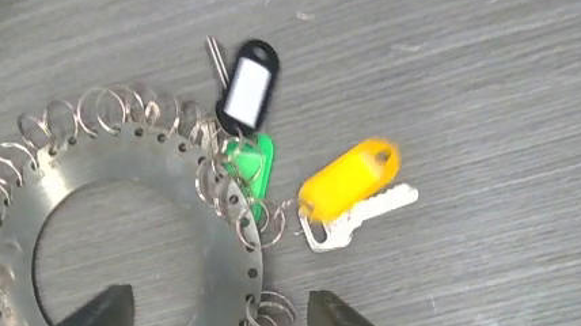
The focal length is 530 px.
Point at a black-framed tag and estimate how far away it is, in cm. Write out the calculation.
Pixel: (247, 86)
Opposite edges: (232, 133), (266, 43)
Size in pixels = √((266 − 232)² + (133 − 43)²) = 96 px
Actual size ≈ 4.4 cm
Distance from the camera = focal length × actual size ÷ size in pixels = 530 × 4.4 ÷ 96 = 24.3 cm
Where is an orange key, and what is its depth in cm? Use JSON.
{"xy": [349, 188], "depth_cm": 22.9}
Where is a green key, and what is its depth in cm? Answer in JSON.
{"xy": [253, 165], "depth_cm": 24.0}
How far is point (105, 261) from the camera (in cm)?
25.1
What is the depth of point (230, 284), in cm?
24.1
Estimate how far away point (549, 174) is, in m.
0.222
